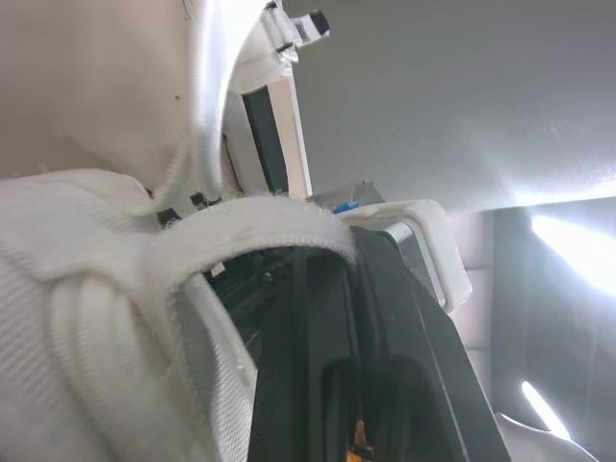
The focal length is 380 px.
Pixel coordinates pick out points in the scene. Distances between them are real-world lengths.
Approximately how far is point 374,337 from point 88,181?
8.2 cm

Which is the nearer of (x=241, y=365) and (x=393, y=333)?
(x=393, y=333)

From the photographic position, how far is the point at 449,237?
0.140 meters

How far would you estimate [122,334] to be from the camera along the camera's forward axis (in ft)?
0.230

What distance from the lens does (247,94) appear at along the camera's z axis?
0.309 meters

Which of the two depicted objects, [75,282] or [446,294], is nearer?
[75,282]

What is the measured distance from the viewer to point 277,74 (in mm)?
304

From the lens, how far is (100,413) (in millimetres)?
71

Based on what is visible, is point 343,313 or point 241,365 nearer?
point 343,313

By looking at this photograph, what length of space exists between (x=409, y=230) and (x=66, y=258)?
0.331 feet

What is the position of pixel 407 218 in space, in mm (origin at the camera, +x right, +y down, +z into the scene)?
(34, -4, 136)

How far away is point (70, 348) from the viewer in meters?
0.069

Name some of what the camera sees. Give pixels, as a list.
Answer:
- strap (261, 224)

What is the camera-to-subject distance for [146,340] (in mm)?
72

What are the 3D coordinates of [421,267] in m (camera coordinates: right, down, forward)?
(0.039, 0.013, 0.136)

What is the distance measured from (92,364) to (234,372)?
2.9 centimetres

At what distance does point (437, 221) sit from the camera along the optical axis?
5.40 inches

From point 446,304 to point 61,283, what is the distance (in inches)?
4.80
